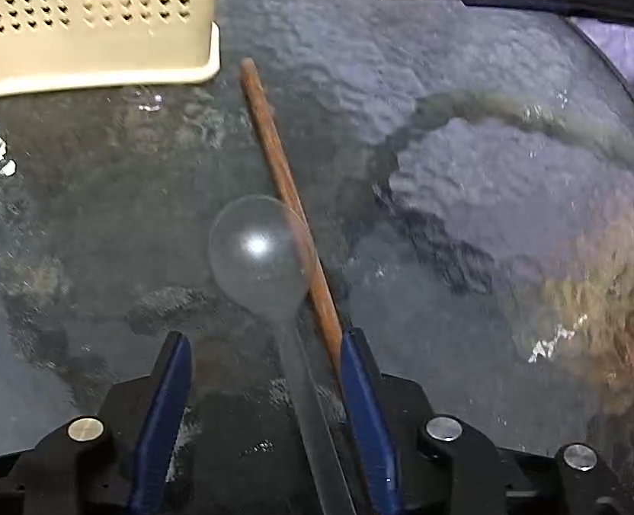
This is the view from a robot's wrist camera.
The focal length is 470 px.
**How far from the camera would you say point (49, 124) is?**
From the viewpoint of this photo, point (49, 124) is 188 mm away.

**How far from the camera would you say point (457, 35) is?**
From the viewpoint of this photo, point (457, 35) is 298 mm away.

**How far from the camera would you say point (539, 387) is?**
From the viewpoint of this photo, point (539, 387) is 156 mm away.

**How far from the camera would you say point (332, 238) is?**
From the viewpoint of this photo, point (332, 238) is 178 mm away.

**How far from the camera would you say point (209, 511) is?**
From the viewpoint of this photo, point (209, 511) is 117 mm away.

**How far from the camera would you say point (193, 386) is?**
From the viewpoint of this photo, point (193, 386) is 137 mm away.

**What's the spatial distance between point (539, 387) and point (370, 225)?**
The direct distance between point (539, 387) and point (370, 225) works out to 92 mm.

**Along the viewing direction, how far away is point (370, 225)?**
The range from the camera to point (370, 225) is 185 mm.

